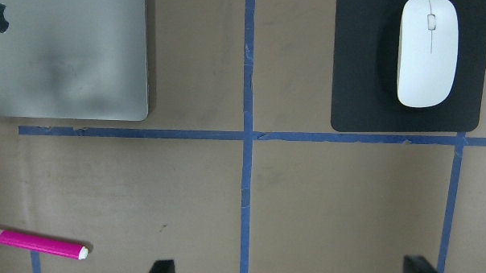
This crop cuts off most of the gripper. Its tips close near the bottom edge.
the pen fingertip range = 39.8 centimetres
